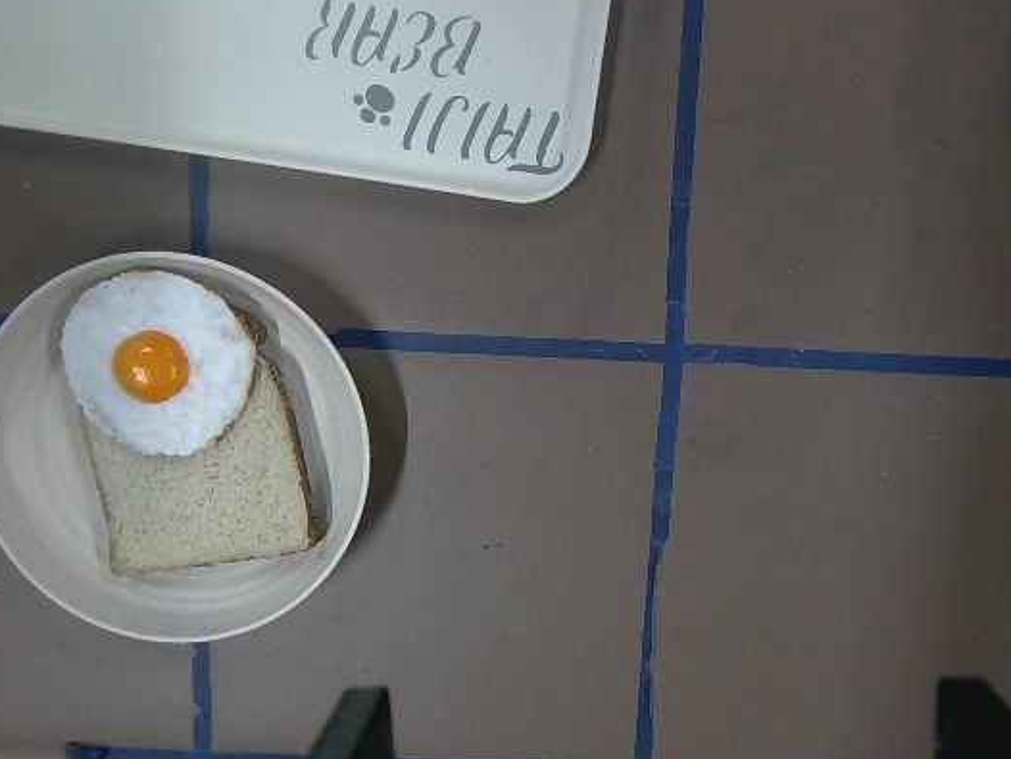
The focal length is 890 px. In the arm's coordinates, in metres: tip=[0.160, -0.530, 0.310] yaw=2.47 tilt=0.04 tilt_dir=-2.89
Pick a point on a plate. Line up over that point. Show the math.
Plate: at (33, 515)
Spot straight below the gripper: (603, 442)
Error right in the picture ≈ -0.294 m
Error up in the picture ≈ -0.028 m
Picture right, in the arm's axes = (cos(yaw), sin(yaw)) = (cos(2.47), sin(2.47)) = (-0.783, 0.622)
Picture up, in the arm's axes = (-sin(yaw), cos(yaw)) = (-0.622, -0.783)
Move = error right × picture right + error up × picture up = -0.294 × (-0.783, 0.622) + (-0.028) × (-0.622, -0.783) = (0.248, -0.161) m
New position = tip + move = (0.160, -0.530) + (0.248, -0.161) = (0.408, -0.691) m
Distance to move = √(0.248² + (-0.161)²) = 0.296 m
Lined up to begin with (within 0.02 m)? 0.296 ≥ 0.02, so no
